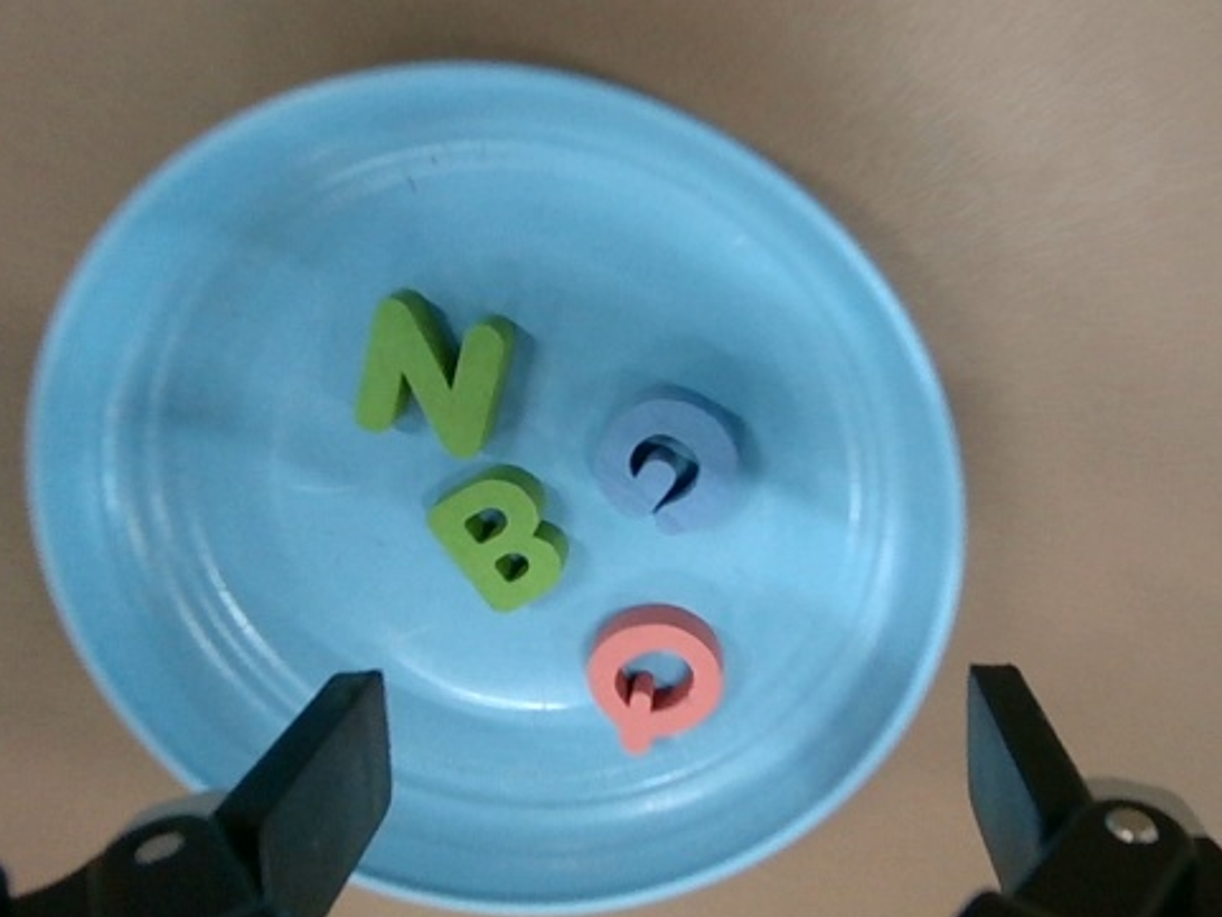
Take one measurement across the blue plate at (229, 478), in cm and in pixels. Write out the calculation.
Actual size ≈ 19.3 cm
Opposite edges: (87, 256), (911, 713)
Size in the image = √((911 - 87)² + (713 - 256)²) = 942 px
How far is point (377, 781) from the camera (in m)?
0.14
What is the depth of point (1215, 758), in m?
0.25
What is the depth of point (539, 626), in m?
0.24
